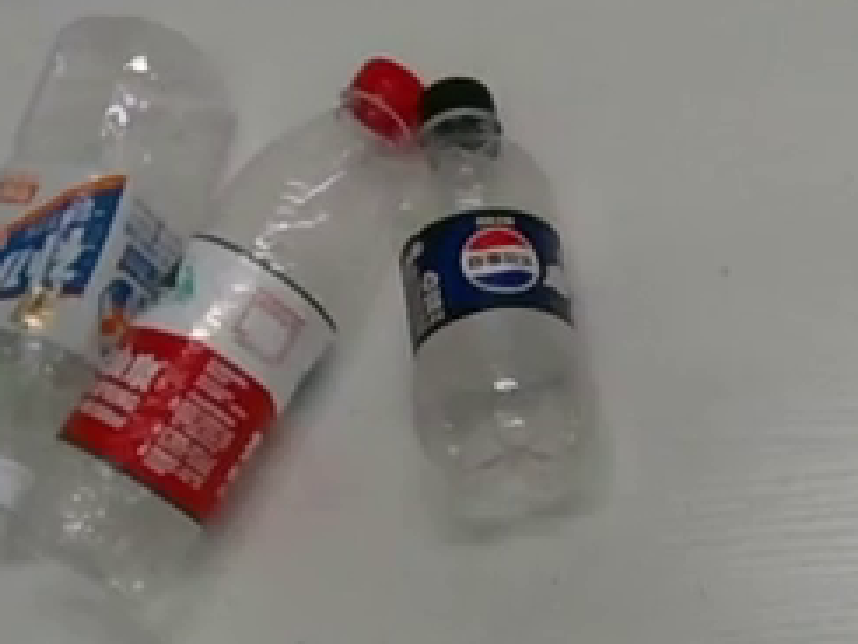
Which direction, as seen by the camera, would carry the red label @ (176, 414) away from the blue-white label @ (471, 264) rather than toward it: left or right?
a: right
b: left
b
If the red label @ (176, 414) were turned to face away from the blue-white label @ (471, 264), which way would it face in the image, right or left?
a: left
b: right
a
